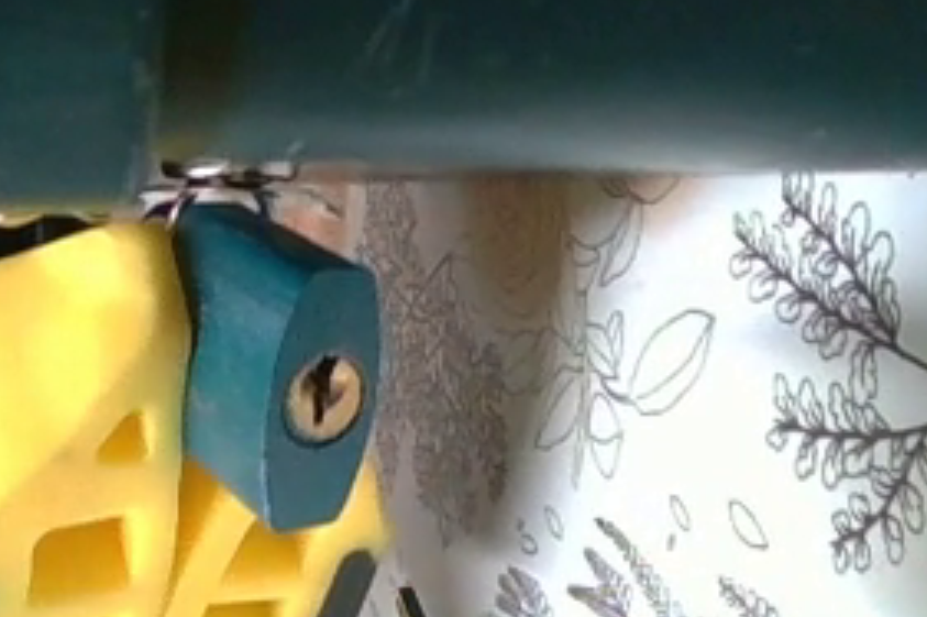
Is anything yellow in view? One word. Yes
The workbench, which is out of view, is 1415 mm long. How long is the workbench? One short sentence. The workbench is 1415 mm long.
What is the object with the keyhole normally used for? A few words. Locking things securely
Give me the longest visible dimension of the small blue-grey metal padlock at (278,367). Roughly is fine. around 3 cm
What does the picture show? A blue-green padlock beside yellow gripper fingers, under a dark teal bar, with line drawings of plants on a white surface behind.
